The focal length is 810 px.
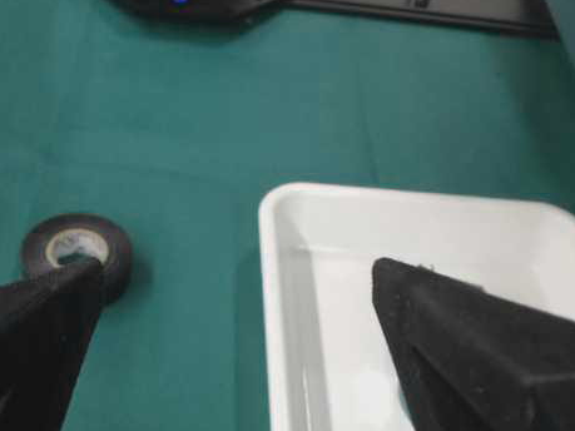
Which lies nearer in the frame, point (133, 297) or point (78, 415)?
point (78, 415)

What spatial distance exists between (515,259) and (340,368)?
0.533 feet

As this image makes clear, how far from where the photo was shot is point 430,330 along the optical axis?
12.2 cm

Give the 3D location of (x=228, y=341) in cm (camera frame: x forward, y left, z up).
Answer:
(46.9, 3.4, -7.3)

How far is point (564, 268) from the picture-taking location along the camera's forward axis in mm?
535

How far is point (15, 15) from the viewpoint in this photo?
682 millimetres

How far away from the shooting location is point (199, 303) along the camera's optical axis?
1.594 feet

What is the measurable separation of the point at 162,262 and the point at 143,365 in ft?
0.262

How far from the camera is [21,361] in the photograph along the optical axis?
0.364 feet

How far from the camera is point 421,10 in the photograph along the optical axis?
79.6 centimetres

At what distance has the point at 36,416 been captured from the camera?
0.405 feet

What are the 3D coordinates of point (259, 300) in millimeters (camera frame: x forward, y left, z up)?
(496, 17, -52)

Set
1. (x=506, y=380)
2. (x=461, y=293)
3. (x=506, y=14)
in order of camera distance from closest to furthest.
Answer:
1. (x=506, y=380)
2. (x=461, y=293)
3. (x=506, y=14)

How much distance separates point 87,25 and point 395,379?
0.410m

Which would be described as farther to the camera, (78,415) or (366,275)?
(366,275)

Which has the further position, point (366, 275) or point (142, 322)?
point (366, 275)

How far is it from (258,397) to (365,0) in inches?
19.07

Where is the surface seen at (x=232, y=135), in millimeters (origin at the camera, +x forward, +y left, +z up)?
(613, 42, 60)

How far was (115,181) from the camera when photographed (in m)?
0.553

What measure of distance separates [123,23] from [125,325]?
1.099 ft

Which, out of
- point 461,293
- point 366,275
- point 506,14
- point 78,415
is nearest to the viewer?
point 461,293

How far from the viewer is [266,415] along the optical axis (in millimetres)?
436

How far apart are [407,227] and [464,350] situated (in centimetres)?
43.0
